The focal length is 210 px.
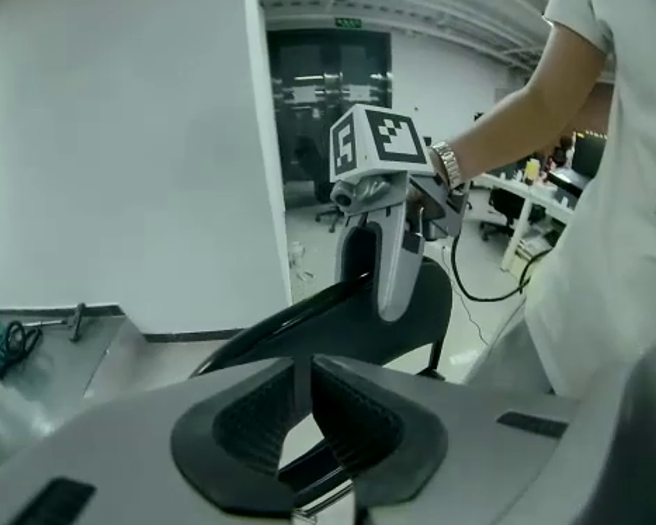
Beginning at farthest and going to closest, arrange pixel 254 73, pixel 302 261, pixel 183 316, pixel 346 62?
pixel 346 62, pixel 302 261, pixel 183 316, pixel 254 73

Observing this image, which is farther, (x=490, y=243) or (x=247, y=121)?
(x=490, y=243)

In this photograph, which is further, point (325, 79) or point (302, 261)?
point (325, 79)

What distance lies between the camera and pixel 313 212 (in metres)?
2.749

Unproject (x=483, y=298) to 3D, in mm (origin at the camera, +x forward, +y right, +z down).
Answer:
(1509, 1240, 290)

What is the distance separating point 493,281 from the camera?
1639 mm

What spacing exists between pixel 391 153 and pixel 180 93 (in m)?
0.852

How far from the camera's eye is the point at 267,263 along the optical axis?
99.0 centimetres

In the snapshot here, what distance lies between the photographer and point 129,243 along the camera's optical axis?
2.532 ft

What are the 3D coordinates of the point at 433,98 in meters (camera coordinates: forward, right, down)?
(2.847, 1.829, -2.694)

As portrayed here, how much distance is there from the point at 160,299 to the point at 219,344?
456 millimetres

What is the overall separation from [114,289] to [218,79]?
123.1 cm

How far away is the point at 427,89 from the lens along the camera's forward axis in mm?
2759

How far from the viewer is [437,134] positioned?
3.156 metres

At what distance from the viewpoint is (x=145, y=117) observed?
20.78 inches

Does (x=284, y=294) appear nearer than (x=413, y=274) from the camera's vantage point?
No

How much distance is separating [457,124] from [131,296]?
4.863 meters

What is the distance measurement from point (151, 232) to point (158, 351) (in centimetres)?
86.1

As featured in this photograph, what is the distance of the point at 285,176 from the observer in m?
3.101

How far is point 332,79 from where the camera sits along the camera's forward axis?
250.0 cm

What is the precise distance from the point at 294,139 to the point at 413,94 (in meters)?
2.107

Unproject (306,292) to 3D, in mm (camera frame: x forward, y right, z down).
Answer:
(1581, -156, 229)

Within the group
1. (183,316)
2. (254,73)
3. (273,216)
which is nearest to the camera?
(254,73)
